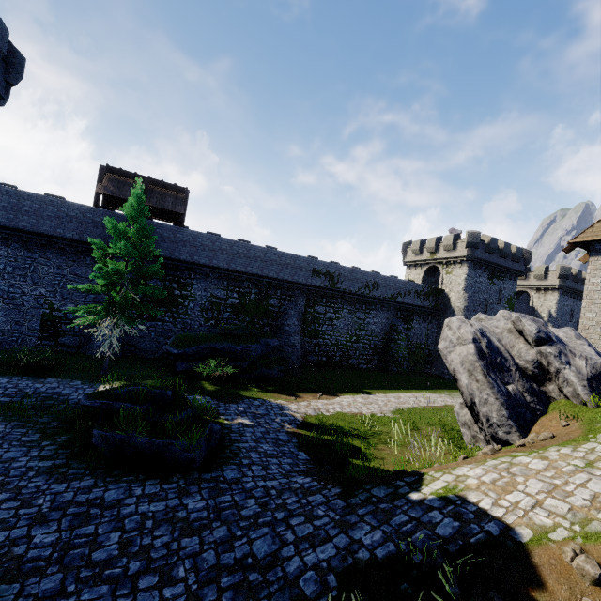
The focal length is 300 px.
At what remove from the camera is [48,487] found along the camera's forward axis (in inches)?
285

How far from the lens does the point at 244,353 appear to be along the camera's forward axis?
21250 millimetres

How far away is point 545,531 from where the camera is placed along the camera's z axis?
16.6 feet

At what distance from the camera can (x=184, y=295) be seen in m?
24.8

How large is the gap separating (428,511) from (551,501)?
7.25ft

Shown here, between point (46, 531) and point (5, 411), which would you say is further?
point (5, 411)

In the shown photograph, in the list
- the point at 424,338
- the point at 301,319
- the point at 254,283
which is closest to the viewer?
the point at 254,283

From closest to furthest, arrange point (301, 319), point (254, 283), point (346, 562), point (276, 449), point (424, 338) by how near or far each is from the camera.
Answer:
point (346, 562) → point (276, 449) → point (254, 283) → point (301, 319) → point (424, 338)

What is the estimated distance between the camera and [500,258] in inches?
1430

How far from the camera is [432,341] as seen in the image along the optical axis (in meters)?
37.1

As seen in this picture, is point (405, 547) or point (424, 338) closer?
point (405, 547)

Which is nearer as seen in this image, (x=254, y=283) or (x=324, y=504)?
(x=324, y=504)

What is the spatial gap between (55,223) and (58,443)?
1756 cm

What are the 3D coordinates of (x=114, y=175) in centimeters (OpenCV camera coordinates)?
(-1465, -986, 2362)

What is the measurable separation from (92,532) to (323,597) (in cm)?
472

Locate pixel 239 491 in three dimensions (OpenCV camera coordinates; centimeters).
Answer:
(-153, 483, 760)

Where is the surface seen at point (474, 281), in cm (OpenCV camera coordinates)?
(2042, -226, 3522)

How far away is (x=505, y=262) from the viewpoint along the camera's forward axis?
3672cm

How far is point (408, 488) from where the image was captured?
6879 millimetres

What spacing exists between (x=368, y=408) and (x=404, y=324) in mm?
19601

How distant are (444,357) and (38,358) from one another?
64.8 ft

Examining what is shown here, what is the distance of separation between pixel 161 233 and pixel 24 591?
2196 cm

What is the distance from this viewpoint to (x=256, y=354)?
21969 millimetres
